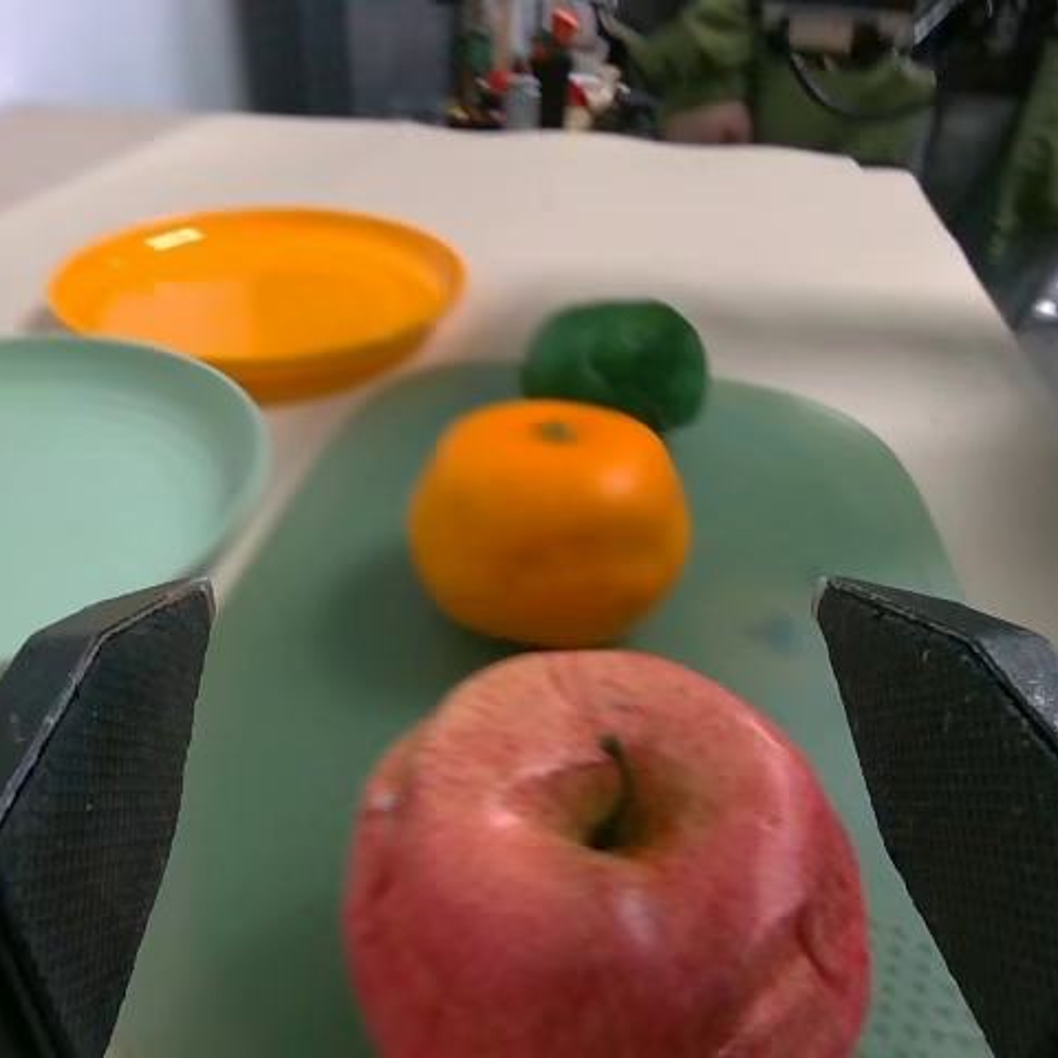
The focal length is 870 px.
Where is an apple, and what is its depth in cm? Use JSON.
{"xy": [605, 882], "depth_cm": 11.1}
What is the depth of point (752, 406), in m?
0.34
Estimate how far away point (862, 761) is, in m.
0.09
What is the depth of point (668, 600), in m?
0.25
